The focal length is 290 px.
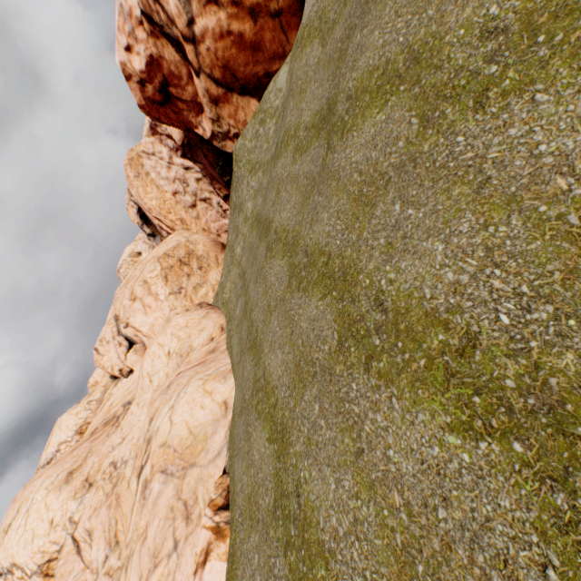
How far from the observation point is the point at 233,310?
56.9 ft

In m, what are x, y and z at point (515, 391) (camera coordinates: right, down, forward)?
(1.71, 0.77, 2.21)

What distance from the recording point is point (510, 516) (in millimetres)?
2033

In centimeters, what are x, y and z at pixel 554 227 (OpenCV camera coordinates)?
(199, -48, 219)

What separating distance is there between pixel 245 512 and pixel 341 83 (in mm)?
9309

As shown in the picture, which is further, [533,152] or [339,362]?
[339,362]

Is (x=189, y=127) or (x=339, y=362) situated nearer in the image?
(x=339, y=362)

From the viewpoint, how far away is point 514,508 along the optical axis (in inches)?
79.9

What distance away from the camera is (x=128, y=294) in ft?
101

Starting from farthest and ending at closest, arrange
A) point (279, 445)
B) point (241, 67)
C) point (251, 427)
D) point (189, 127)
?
point (189, 127), point (241, 67), point (251, 427), point (279, 445)

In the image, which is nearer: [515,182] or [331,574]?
[515,182]

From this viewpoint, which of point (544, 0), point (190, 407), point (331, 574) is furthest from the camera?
point (190, 407)

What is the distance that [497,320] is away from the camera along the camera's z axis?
2.41 metres

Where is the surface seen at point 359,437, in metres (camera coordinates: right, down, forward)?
(0.82, 1.72, 3.41)

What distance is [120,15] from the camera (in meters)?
20.1

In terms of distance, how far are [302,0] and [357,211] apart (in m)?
16.7

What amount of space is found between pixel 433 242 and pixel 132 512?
14.0 m

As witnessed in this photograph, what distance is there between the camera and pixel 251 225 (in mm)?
18484

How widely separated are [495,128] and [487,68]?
0.78 metres

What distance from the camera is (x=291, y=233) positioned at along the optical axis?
7.73 meters

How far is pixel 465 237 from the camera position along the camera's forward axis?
2.75 meters

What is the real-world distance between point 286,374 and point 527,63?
5373 millimetres

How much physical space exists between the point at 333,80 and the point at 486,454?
25.5 feet
